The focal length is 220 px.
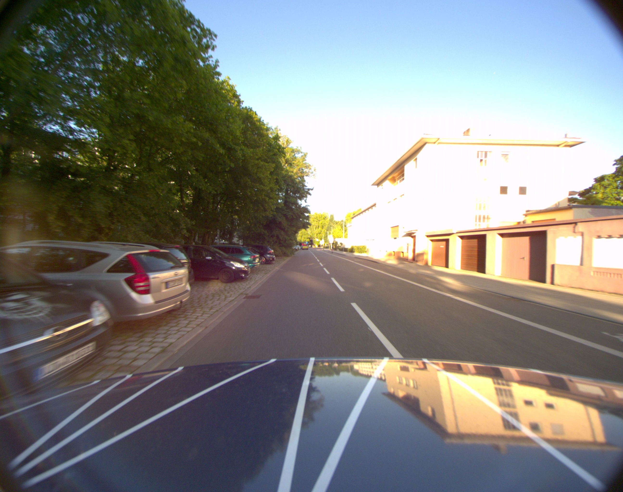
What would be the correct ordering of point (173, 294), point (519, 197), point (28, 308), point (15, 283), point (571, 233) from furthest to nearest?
point (519, 197) → point (571, 233) → point (173, 294) → point (15, 283) → point (28, 308)

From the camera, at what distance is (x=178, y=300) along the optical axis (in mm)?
4417

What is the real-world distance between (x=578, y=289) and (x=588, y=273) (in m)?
0.68

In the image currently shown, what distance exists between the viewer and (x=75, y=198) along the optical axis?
6554 mm

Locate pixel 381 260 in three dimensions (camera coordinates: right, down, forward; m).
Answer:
(7.84, 1.41, 24.98)

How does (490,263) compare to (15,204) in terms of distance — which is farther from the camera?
(490,263)

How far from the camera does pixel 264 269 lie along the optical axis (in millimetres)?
14301

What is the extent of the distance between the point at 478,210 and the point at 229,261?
65.9 feet

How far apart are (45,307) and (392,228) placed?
85.3ft

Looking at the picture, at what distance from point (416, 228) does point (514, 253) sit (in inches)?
356

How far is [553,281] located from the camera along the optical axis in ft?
29.0

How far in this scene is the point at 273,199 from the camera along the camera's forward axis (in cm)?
1611

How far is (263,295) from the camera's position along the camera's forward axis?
769cm

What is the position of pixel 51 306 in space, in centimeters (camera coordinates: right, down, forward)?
(-304, 68, 254)

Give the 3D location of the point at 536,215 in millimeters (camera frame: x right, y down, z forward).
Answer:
(17800, -2590, 17439)

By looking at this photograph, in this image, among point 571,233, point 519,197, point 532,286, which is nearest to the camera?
point 571,233

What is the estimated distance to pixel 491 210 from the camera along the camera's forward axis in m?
18.5

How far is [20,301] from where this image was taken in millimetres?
2430

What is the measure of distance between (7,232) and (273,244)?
2031 centimetres

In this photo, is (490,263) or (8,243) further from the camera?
(490,263)

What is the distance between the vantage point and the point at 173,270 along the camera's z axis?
4571 millimetres

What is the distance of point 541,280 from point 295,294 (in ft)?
35.6

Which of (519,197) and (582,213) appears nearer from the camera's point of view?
(582,213)
